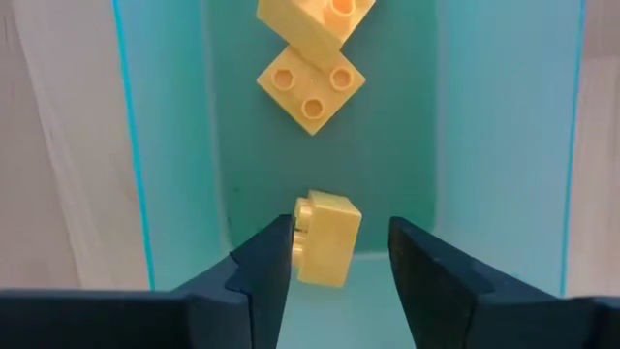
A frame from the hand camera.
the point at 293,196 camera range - 15cm.
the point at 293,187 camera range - 15cm.
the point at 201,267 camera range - 15cm.
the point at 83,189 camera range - 14cm.
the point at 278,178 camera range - 15cm.
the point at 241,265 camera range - 7cm.
